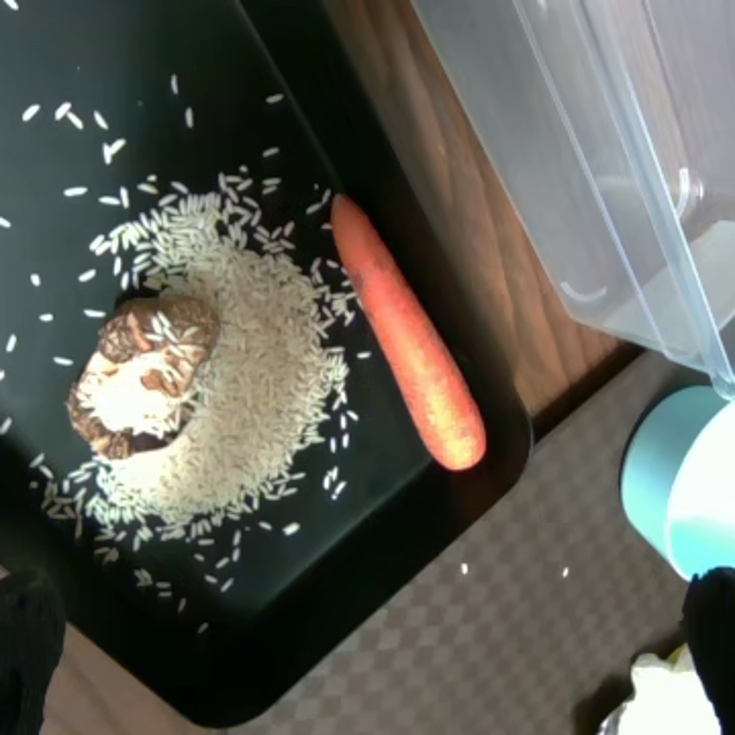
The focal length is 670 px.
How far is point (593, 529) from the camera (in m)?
0.402
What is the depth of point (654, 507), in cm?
37.0
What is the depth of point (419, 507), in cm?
32.0
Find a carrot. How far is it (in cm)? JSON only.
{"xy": [429, 380], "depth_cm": 28.7}
